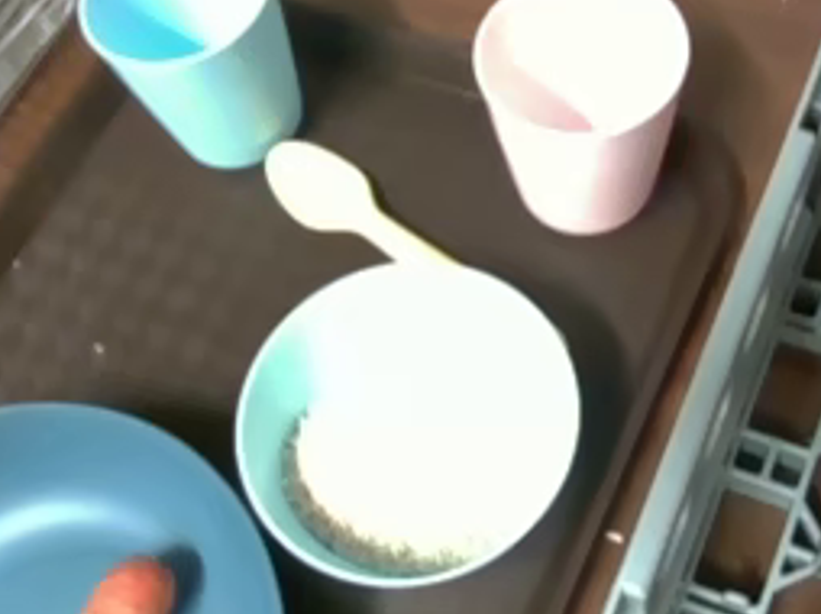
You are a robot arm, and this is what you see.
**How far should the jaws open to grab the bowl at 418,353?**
about 12.0 centimeters

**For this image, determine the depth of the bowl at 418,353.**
about 40.5 centimeters

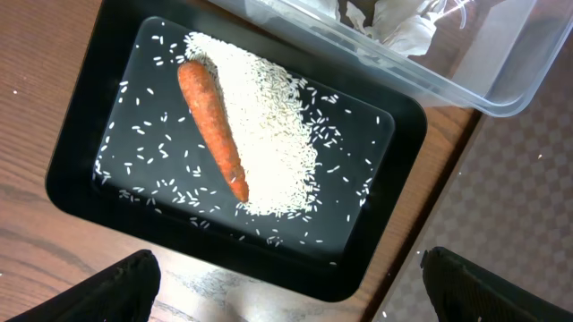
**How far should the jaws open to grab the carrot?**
about 2.3 centimeters

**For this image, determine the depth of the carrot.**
about 23.5 centimeters

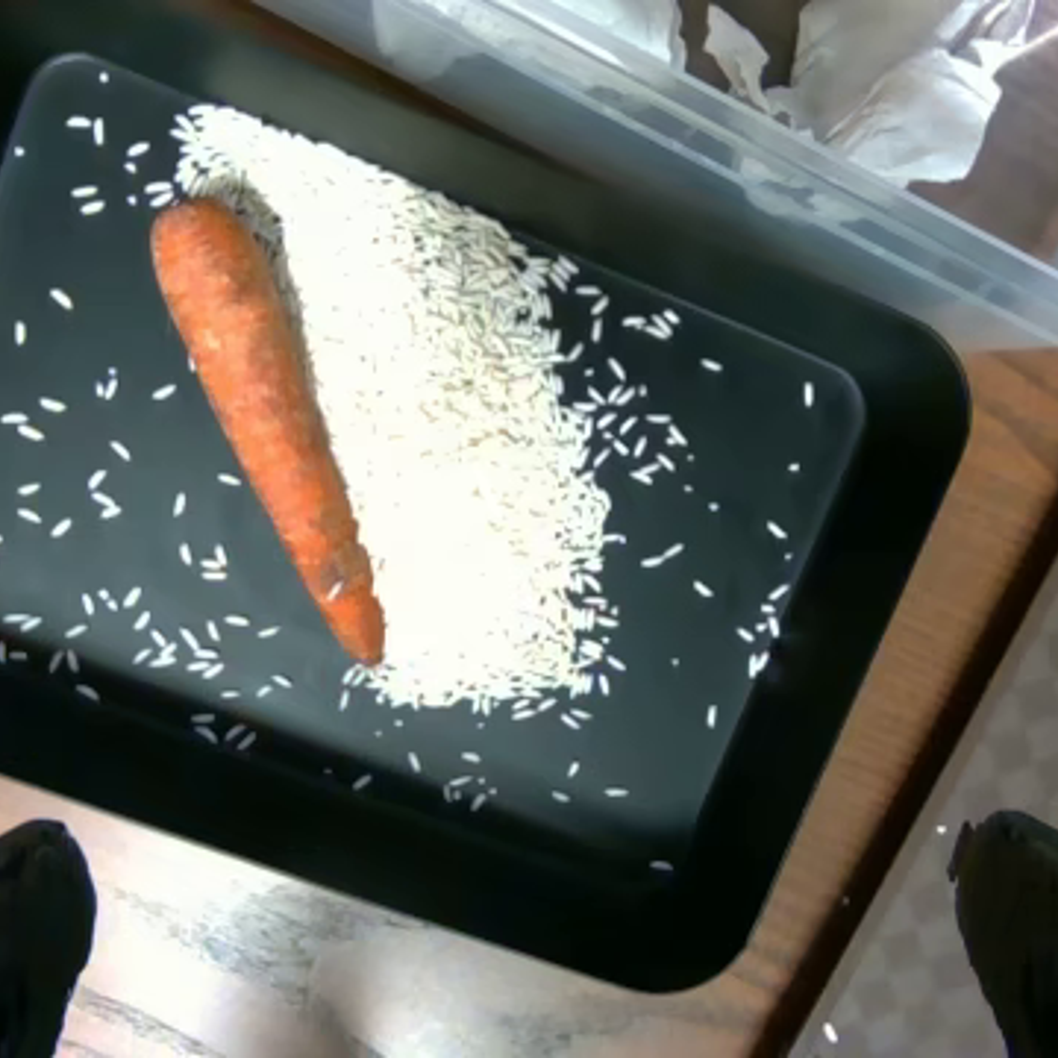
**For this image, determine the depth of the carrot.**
about 23.5 centimeters

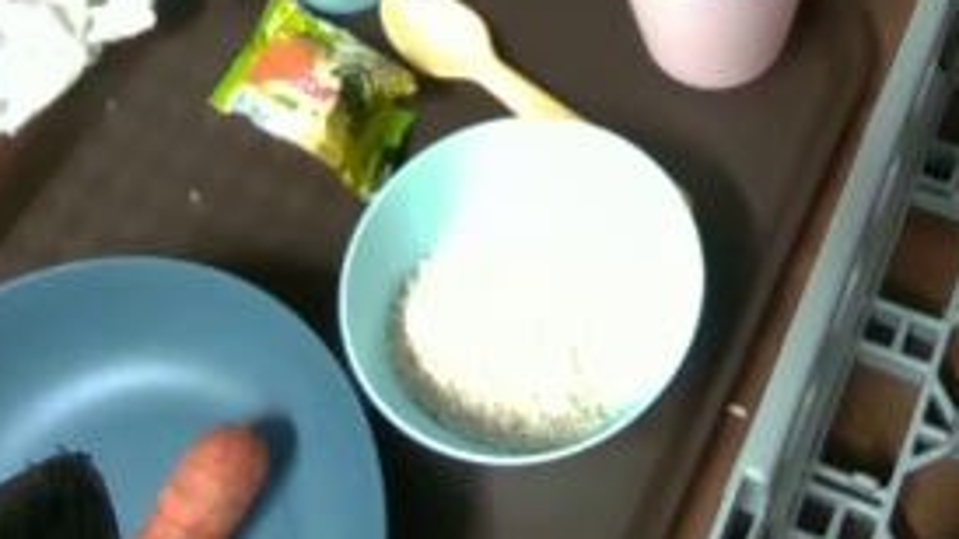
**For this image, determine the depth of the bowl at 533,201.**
about 41.5 centimeters

